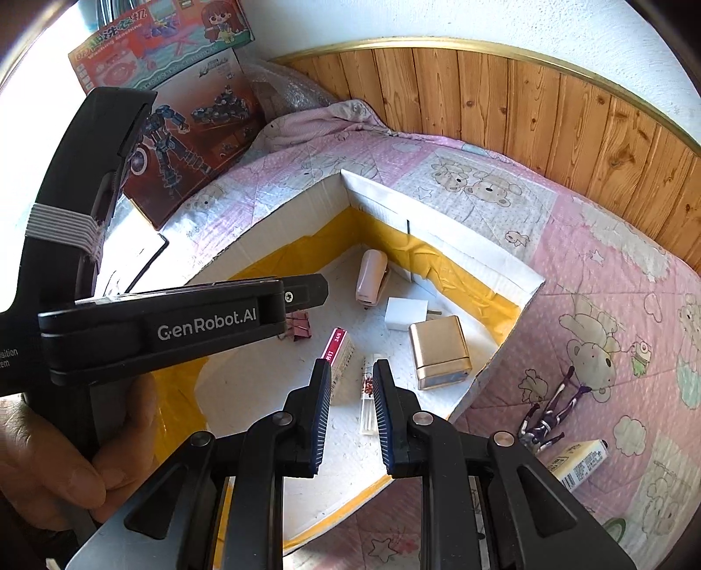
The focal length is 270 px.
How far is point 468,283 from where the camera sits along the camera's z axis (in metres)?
0.231

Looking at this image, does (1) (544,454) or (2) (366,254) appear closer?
(1) (544,454)

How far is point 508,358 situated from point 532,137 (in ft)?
1.354

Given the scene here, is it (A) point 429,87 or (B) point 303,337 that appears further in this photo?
(A) point 429,87

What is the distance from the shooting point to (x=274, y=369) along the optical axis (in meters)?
0.283

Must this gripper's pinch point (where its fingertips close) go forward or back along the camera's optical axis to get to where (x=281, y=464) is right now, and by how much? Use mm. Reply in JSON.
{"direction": "back", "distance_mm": 65}

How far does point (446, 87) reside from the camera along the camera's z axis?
40.2 centimetres

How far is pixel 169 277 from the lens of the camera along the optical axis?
0.413 metres

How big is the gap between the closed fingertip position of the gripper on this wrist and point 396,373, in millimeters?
143

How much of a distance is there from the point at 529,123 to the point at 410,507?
591 mm

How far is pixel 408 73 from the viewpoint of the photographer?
1.395ft

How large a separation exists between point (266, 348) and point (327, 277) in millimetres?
113

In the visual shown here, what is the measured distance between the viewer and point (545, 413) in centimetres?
19.4

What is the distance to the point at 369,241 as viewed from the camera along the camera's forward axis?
32.1 cm

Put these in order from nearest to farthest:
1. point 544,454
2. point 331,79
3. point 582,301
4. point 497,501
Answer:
1. point 497,501
2. point 544,454
3. point 582,301
4. point 331,79

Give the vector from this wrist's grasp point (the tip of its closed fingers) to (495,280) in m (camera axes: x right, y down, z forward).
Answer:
(0.114, -0.048, 0.068)

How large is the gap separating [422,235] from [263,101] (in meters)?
0.676

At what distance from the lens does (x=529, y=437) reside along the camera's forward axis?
185mm

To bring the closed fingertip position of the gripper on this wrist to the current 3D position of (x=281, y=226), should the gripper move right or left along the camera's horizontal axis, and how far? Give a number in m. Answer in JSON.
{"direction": "left", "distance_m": 0.072}

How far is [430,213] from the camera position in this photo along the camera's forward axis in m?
0.218

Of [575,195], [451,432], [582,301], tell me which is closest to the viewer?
[451,432]

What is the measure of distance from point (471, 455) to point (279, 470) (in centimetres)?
5.5

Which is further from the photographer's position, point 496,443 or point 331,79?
point 331,79

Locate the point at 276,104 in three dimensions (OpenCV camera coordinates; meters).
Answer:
(-0.218, -0.539, 0.603)

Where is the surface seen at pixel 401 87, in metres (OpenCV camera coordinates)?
(0.109, -0.466, 0.469)

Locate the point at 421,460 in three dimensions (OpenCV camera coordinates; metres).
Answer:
(0.019, 0.047, 0.064)

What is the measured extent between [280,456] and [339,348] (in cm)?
19.0
